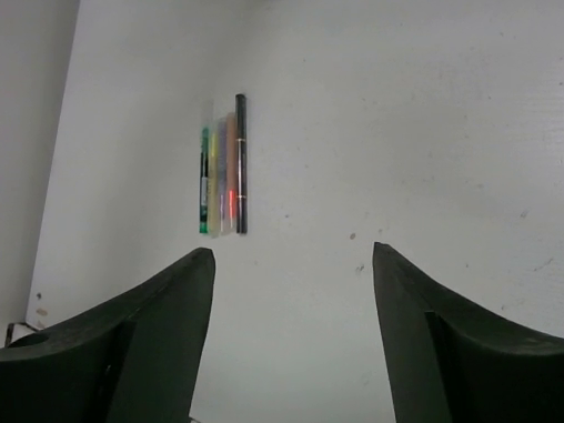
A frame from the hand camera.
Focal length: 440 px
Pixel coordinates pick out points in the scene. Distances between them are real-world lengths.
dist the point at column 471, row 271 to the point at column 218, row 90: 31.7cm
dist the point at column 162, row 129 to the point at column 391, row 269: 45.6cm
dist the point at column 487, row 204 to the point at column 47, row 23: 71.9cm
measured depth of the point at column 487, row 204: 29.6cm
